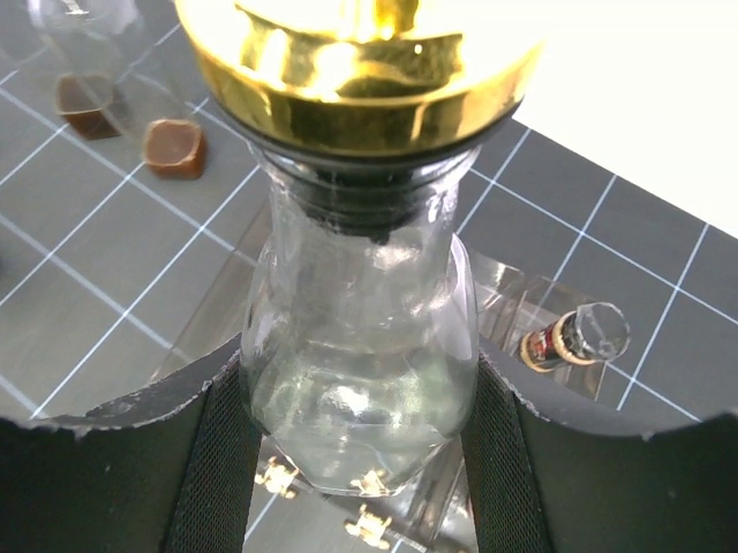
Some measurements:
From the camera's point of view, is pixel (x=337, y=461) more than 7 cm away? yes
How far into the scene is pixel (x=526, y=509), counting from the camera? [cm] 7.7 cm
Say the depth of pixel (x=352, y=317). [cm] 8.1 cm
